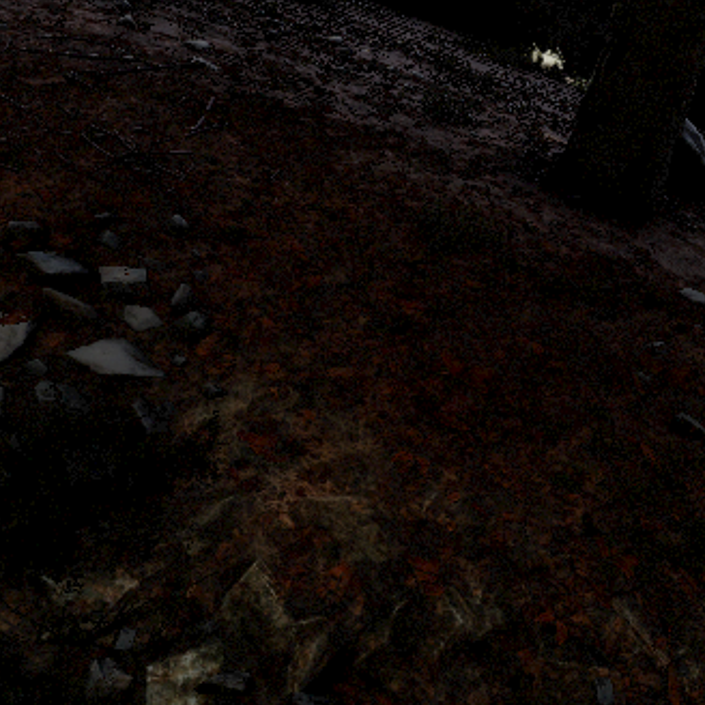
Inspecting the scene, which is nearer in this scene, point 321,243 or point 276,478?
point 276,478

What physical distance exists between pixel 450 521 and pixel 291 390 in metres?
0.62

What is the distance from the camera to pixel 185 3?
5.61 metres

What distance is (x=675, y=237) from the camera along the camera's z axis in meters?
3.57

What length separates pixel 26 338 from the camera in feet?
6.65

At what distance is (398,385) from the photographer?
2032mm

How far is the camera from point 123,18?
4.35 meters

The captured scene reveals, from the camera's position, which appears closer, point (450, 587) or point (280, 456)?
point (450, 587)

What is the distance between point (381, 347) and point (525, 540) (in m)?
0.79

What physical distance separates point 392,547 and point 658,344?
55.5 inches

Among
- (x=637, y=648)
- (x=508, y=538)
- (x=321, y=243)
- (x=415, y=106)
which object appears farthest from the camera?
(x=415, y=106)

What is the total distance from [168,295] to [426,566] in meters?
1.22

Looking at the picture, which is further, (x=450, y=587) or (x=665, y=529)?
(x=665, y=529)

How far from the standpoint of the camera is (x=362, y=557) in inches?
63.7

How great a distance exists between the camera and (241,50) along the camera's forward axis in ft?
15.5

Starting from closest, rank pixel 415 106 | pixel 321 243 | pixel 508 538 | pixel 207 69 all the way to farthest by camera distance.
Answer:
pixel 508 538, pixel 321 243, pixel 207 69, pixel 415 106

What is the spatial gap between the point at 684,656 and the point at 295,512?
39.4 inches

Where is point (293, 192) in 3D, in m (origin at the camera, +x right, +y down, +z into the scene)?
(-0.22, -0.62, 2.92)

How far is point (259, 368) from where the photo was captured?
207cm

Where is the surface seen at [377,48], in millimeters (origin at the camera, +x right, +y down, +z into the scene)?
(286, -2861, 7107)

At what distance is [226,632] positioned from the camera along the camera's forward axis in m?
1.44

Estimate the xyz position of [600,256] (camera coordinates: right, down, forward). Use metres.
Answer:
(1.08, -0.40, 2.96)

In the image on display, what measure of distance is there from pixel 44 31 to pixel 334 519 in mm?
3299
